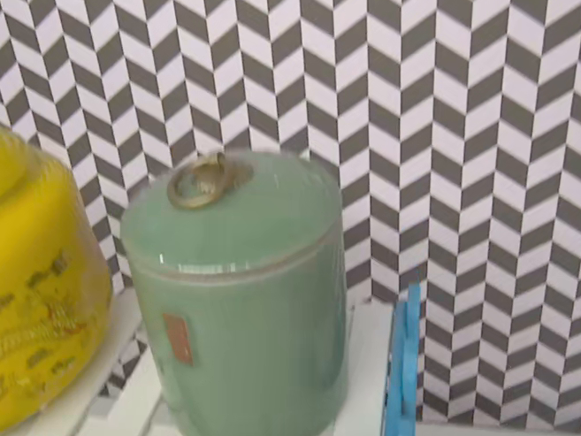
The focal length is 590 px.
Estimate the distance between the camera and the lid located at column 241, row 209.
7.7 inches.
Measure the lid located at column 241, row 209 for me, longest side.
3.0 inches.
